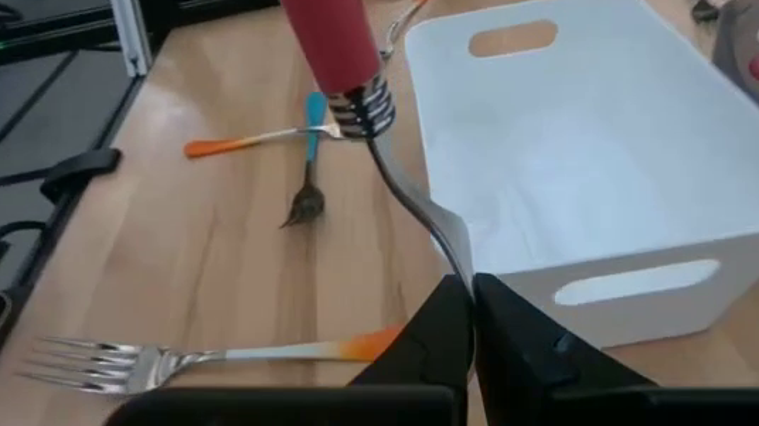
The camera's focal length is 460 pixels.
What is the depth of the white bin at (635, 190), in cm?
23.9
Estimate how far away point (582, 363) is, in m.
0.064
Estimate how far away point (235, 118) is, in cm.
38.9
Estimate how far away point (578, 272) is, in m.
0.150
